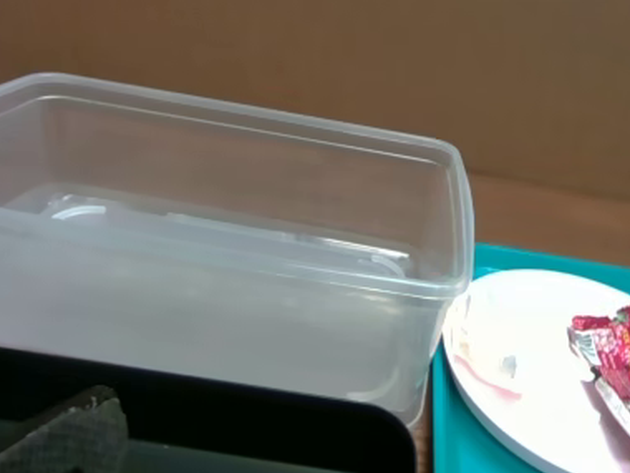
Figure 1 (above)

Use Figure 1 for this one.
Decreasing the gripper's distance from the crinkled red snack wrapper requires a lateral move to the right.
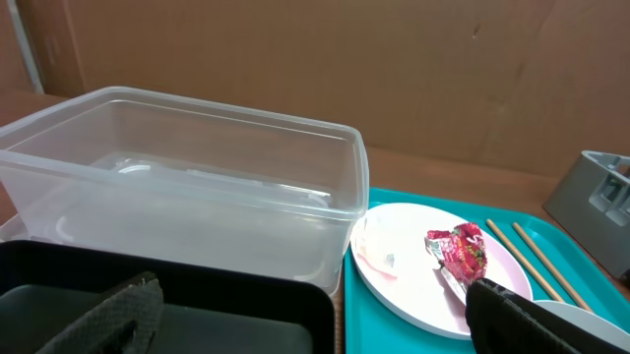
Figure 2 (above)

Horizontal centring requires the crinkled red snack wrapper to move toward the left.
